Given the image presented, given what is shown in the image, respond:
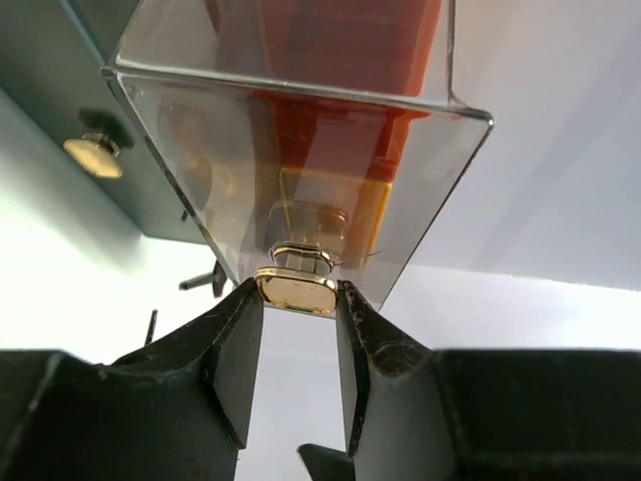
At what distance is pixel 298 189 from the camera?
0.331ft

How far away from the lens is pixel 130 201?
1.131 feet

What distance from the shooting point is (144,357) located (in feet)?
0.242

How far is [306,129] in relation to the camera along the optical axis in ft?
0.265

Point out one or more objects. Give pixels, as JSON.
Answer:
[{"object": "clear drawer", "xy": [300, 129]}]

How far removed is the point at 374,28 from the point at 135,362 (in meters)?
0.079

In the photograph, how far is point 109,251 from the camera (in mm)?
358

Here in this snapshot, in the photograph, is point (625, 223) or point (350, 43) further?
point (625, 223)

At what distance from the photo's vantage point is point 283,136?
8.4 centimetres

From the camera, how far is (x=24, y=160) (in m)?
0.251

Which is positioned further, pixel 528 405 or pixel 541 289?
pixel 541 289

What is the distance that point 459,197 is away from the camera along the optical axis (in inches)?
27.69

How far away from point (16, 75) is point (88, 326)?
0.211 metres

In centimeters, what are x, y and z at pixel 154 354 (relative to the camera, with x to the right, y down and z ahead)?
(-3.1, 2.1, 7.6)

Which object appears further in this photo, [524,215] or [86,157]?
[524,215]

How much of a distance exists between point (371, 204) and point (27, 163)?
25.5cm

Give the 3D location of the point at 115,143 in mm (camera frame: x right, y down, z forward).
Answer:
(-129, -66, 255)

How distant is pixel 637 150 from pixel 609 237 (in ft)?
0.780
